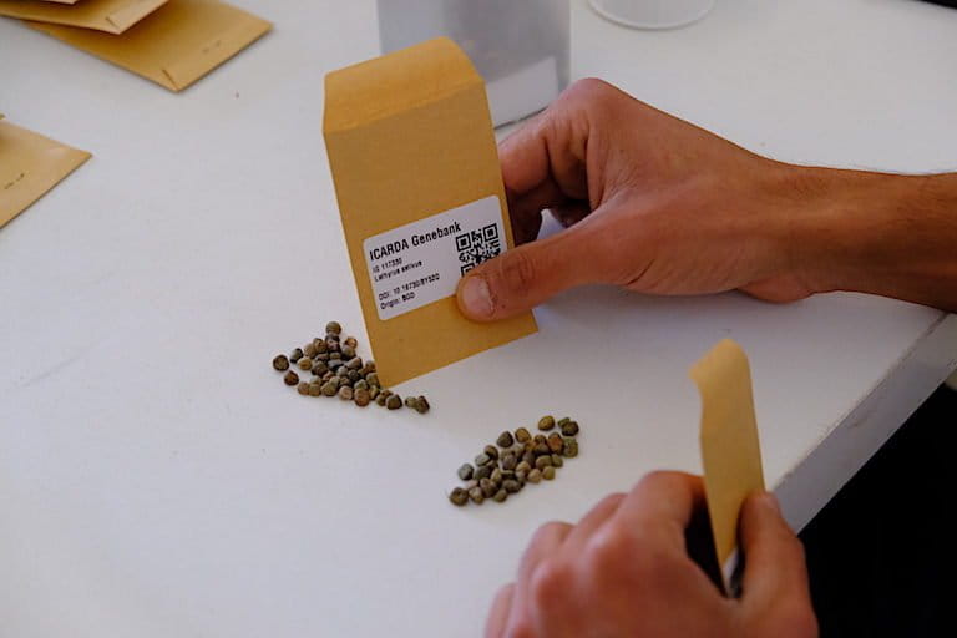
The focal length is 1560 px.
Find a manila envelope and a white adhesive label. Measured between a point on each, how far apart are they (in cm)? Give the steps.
Manila envelope: pixel (418, 202), depth ≈ 56.0 cm
White adhesive label: pixel (431, 256), depth ≈ 56.9 cm
Offset in the image plane ≈ 1.9 cm
Depth offset = 56.9 - 56.0 = 0.9 cm
Distance = √(offset in the image plane² + depth offset²) = √(1.9² + 0.9²) = 2.1 cm
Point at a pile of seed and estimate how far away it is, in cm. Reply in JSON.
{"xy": [340, 373], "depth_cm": 58.3}
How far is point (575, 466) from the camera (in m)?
0.550
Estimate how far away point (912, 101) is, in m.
0.683
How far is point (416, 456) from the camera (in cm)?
55.7
